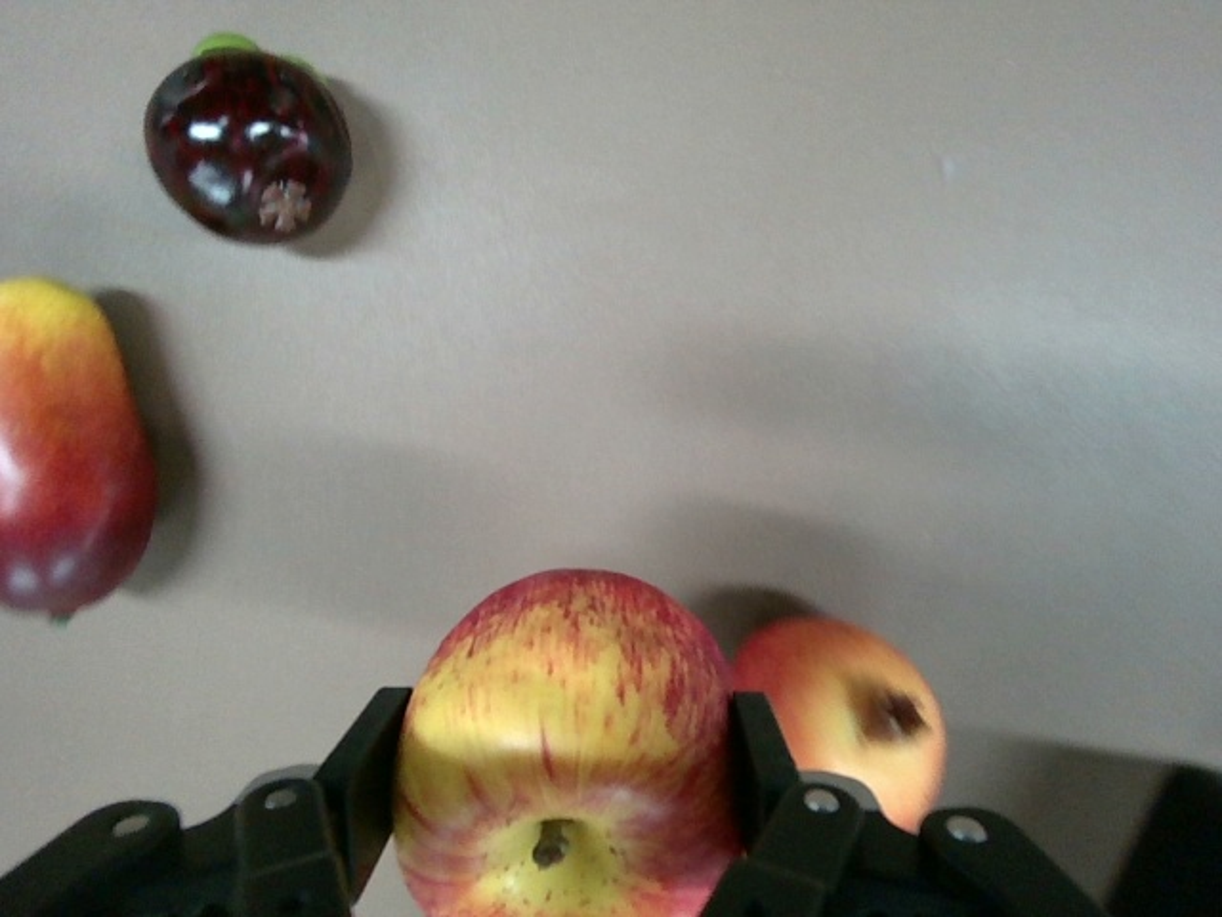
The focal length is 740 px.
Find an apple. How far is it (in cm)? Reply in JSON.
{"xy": [562, 782], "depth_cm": 11.8}
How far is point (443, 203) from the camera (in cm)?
27.0
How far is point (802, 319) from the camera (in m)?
0.27
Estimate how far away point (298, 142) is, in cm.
22.8
